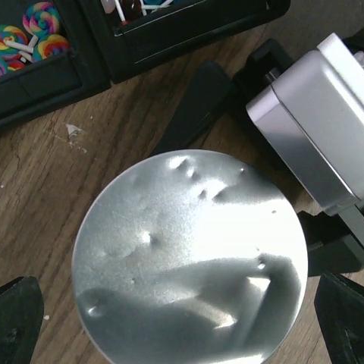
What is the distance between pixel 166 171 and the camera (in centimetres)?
10.2

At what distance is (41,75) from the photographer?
0.162 m

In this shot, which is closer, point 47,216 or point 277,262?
point 277,262

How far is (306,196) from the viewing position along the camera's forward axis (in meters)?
0.211

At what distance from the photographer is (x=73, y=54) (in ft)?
0.518

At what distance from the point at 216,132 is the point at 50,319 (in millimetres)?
169

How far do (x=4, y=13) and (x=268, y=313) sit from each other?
0.789 feet

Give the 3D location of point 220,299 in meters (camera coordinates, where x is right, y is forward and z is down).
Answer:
(0.013, 0.099, 0.039)

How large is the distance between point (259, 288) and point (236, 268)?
0.035 feet

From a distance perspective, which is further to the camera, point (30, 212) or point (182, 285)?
point (30, 212)

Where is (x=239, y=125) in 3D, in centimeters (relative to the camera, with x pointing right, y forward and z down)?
(4.0, 20.7, -3.9)

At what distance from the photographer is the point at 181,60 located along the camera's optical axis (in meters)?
0.210

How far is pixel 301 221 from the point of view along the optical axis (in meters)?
0.159

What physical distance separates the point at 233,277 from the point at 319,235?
2.55 inches

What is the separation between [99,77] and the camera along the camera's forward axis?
0.556ft

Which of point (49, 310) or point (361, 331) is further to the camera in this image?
point (49, 310)

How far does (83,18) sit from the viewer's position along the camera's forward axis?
147 millimetres
